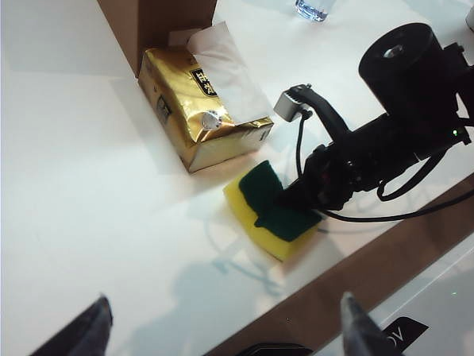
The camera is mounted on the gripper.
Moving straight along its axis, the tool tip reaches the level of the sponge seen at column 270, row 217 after 241 mm.
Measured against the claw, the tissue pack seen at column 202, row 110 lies left.
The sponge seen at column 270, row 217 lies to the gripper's right.
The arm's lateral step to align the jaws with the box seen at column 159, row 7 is 98 mm to the left.
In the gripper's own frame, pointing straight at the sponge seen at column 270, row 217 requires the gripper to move down.
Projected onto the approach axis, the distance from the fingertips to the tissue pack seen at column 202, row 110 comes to 289 mm.
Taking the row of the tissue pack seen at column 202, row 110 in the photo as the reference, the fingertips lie below it.
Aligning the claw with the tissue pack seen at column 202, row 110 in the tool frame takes 54 mm to the left and 51 mm down.
